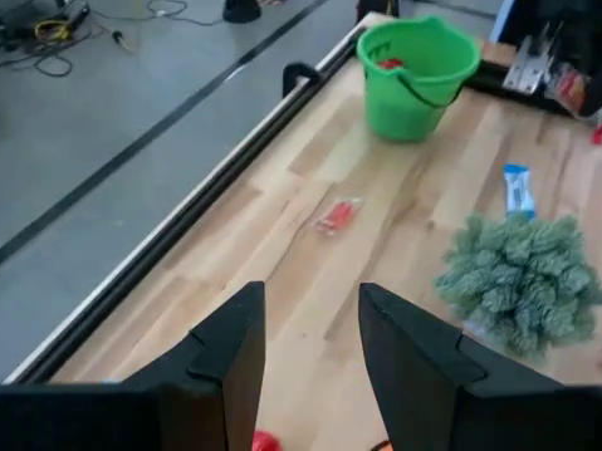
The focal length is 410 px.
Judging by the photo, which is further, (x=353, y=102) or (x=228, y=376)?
(x=353, y=102)

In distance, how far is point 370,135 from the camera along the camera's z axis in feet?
2.189

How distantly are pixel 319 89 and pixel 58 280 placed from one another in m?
1.265

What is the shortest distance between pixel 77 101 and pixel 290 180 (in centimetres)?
206.7

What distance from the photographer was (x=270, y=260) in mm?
519

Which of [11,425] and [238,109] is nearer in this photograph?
[11,425]

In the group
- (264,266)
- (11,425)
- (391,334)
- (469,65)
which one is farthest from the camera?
(469,65)

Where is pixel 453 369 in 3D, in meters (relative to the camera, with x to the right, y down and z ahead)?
(0.023, 0.022, 0.064)

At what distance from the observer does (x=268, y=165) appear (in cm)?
62.4

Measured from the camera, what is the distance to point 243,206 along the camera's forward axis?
574mm

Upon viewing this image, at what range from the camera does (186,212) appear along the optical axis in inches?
21.66

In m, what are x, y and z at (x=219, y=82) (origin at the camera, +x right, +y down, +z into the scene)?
(-0.458, -0.800, 2.250)

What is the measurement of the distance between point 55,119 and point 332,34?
167.7 cm

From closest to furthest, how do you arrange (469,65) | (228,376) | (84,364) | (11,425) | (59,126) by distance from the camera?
1. (11,425)
2. (228,376)
3. (84,364)
4. (469,65)
5. (59,126)

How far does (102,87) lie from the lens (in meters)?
2.233

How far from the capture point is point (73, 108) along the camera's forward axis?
2113 millimetres

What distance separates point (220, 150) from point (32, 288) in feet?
3.172

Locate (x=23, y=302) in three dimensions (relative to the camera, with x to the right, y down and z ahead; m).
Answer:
(-1.006, 0.277, 1.402)

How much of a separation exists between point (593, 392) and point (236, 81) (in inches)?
94.27

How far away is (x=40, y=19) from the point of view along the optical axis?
2.569 meters

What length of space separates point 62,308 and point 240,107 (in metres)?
1.275

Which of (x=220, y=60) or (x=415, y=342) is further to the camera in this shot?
(x=220, y=60)

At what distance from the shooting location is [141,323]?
464mm
